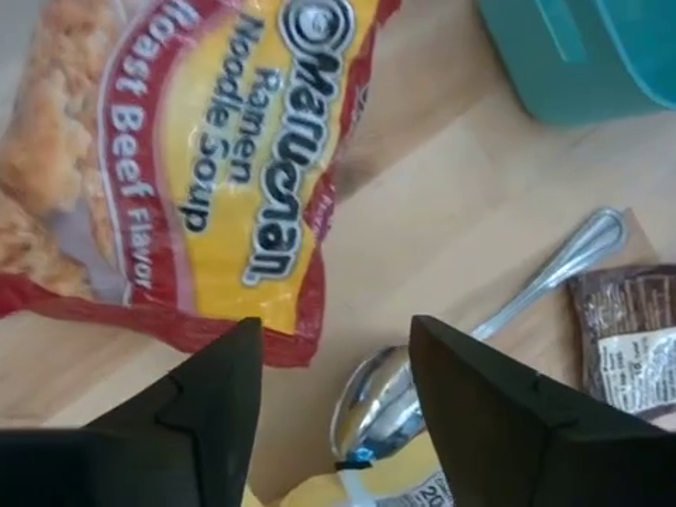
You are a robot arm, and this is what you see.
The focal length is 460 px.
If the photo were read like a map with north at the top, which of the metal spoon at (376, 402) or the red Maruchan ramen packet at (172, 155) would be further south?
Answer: the metal spoon
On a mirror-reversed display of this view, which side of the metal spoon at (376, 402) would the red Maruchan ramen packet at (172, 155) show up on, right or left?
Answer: right
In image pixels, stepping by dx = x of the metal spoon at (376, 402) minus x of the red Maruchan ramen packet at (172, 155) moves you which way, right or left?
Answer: right
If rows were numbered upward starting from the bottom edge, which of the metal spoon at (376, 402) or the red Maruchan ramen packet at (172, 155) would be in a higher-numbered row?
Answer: the red Maruchan ramen packet
